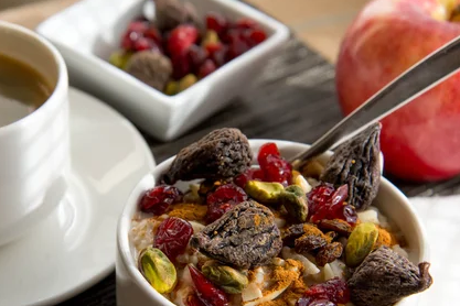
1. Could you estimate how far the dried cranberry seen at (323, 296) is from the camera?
Maybe 409 millimetres.
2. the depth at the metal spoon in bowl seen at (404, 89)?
It's about 480 millimetres away.
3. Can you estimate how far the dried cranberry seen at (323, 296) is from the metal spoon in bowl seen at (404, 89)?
Looks like 114 millimetres.
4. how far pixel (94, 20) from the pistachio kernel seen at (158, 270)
Roughly 240 millimetres in a straight line.
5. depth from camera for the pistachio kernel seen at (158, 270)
Close to 411 millimetres.
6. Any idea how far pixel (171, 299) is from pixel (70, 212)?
Somewhere around 116 millimetres.
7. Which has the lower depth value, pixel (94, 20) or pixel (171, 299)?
Pixel (171, 299) sits closer.
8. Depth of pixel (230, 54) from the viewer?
Somewhere near 605 millimetres.
